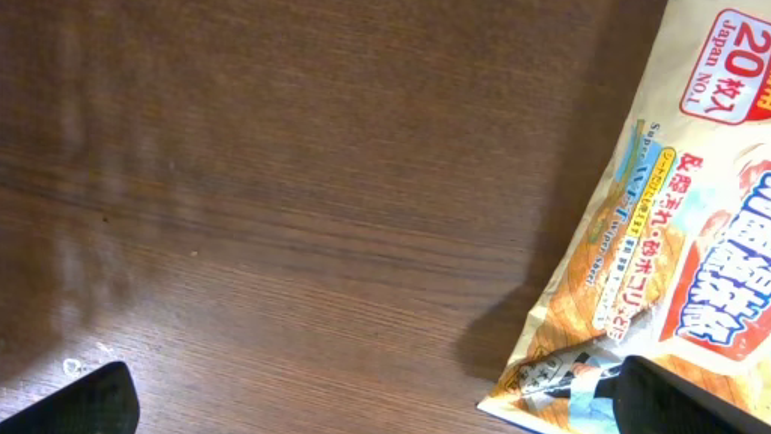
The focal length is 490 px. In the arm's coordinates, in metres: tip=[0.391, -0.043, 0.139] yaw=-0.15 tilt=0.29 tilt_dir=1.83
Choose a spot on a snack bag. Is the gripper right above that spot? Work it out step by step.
Snack bag: pixel (703, 282)
Going straight down, the gripper lands at: (414, 227)
Error right in the picture ≈ 0.118 m
Error up in the picture ≈ -0.011 m
Picture right, in the arm's axes = (cos(yaw), sin(yaw)) = (cos(-0.15), sin(-0.15)) = (0.989, -0.149)
Picture up, in the arm's axes = (-sin(yaw), cos(yaw)) = (0.149, 0.989)
Move = error right * picture right + error up * picture up = 0.118 * (0.989, -0.149) + (-0.011) * (0.149, 0.989) = (0.115, -0.028) m
New position = tip + move = (0.391, -0.043) + (0.115, -0.028) = (0.506, -0.071) m
Length of the move = sqrt(0.115^2 + (-0.028)^2) = 0.118 m
Lined up (within 0.02 m)? 0.118 >= 0.02, so no
